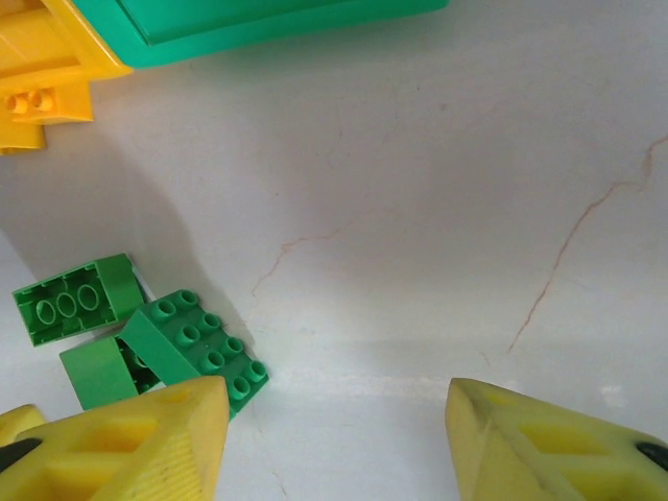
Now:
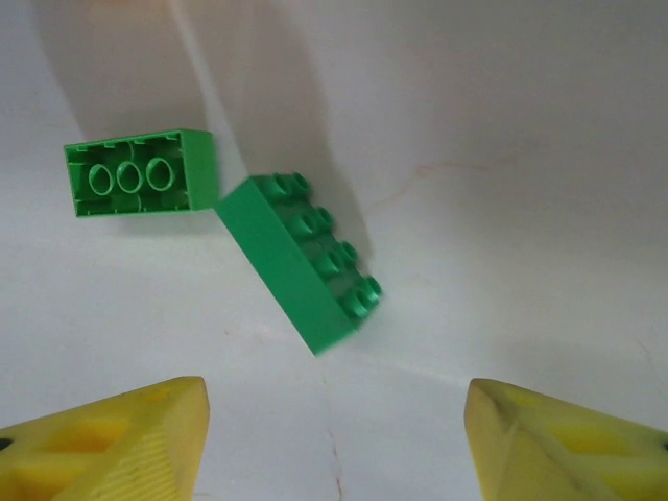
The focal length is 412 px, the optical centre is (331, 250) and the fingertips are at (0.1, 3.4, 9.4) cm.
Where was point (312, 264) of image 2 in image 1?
[197, 368]
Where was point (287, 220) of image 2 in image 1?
[173, 335]
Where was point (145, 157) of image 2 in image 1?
[76, 286]
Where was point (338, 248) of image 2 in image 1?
[223, 346]
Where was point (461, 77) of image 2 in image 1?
[295, 175]
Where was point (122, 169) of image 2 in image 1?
[59, 300]
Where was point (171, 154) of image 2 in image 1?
[94, 280]
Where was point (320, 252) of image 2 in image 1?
[203, 355]
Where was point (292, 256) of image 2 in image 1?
[181, 364]
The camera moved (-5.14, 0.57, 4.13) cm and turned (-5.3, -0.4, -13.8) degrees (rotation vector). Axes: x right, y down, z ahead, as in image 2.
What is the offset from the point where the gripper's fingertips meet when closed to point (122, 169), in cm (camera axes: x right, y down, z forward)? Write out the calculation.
Same point in image 1: (59, 300)
Lens distortion: small
Without the rotation = (59, 300) rotated by (5.3, 0.4, 13.8) degrees = (63, 196)
Shift in x = 63 - 122 = -59 px
Pixels from centre = 63 - 331 = -268 px
Depth = (focal length * move right - pixels from centre * move ahead) / shift = (412 * (-5.14) - (-268) * 4.13) / (-59) = (-2117.68 - (-1106.84)) / (-59) = -1010.84 / (-59) = 17.1 cm
Right of the camera = (x - centre x) * depth / focal length = (122 - 331) * 17.1 / 412 = -8.7 cm
Down from the camera = (y - centre y) * depth / focal length = (169 - 250) * 17.1 / 412 = -3.4 cm
Offset = (right, down, depth) - fingertips = (-8.7, -3.4, 17.1) - (0.1, 3.4, 9.4) = (-8.8, -6.8, 7.7) cm
Between the fingers? no
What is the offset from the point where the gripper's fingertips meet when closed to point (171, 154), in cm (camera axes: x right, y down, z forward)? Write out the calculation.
Same point in image 1: (94, 280)
Lens distortion: small
Without the rotation = (94, 280) rotated by (5.3, 0.4, 13.8) degrees = (101, 185)
Shift in x = 101 - 171 = -70 px
Pixels from centre = 101 - 331 = -230 px
Depth = (focal length * move right - pixels from centre * move ahead) / shift = (412 * (-5.14) - (-230) * 4.13) / (-70) = (-2117.68 - (-949.9)) / (-70) = -1167.78 / (-70) = 16.7 cm
Right of the camera = (x - centre x) * depth / focal length = (171 - 331) * 16.7 / 412 = -6.5 cm
Down from the camera = (y - centre y) * depth / focal length = (154 - 250) * 16.7 / 412 = -3.9 cm
Offset = (right, down, depth) - fingertips = (-6.5, -3.9, 16.7) - (0.1, 3.4, 9.4) = (-6.6, -7.3, 7.3) cm
Between the fingers? no
